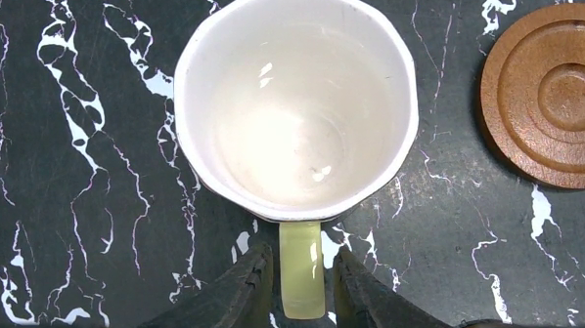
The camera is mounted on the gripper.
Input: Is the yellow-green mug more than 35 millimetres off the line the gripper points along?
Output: No
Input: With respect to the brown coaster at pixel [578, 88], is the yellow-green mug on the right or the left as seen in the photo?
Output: left
